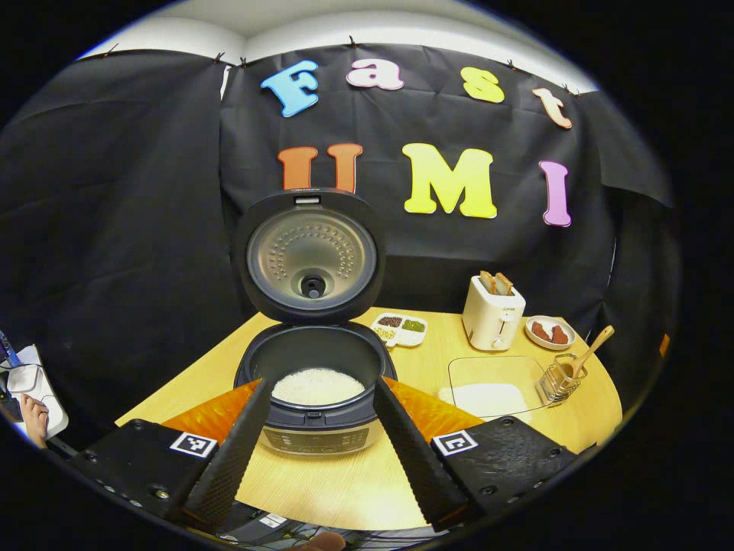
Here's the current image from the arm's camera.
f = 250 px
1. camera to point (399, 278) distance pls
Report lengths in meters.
0.912 m.
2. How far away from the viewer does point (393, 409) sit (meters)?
0.109 m.
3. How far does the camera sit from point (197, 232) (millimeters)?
761 mm.
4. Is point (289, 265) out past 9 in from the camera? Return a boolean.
True
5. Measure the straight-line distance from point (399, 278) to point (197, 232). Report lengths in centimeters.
80.8 cm.
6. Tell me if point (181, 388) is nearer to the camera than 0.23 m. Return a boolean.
False
